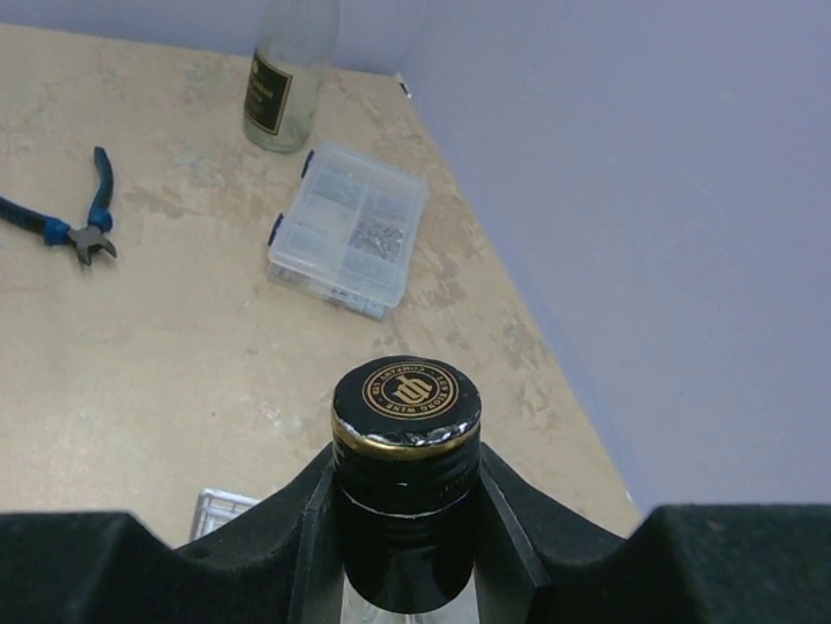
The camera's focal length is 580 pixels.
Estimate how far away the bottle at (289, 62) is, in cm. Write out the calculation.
Actual span ≈ 7.7 cm
Endpoints: (254, 54), (326, 71)
Span in the image = √((326 - 254)² + (71 - 54)²) = 74 px
Distance from the camera = focal length × actual span / span in the image = 580 × 7.7 / 74 = 60.4 cm
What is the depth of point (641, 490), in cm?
57.8
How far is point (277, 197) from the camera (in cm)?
65.2
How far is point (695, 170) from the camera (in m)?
0.519
